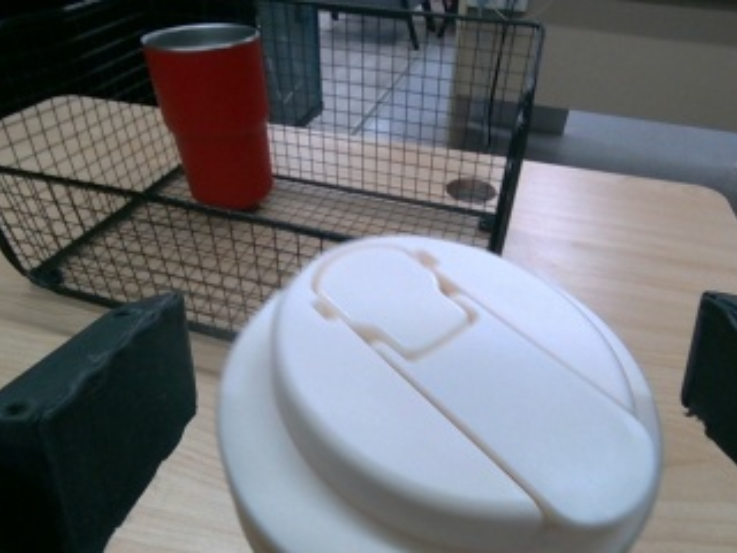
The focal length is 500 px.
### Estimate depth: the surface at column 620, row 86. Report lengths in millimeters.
It's about 1439 millimeters away.

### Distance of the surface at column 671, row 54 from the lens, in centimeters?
About 135.7 centimeters from the camera.

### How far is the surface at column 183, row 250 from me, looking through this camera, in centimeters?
40.4 centimeters or so.

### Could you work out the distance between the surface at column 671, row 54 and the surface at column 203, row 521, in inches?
Just about 64.3 inches.

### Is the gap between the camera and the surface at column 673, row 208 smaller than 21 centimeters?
no

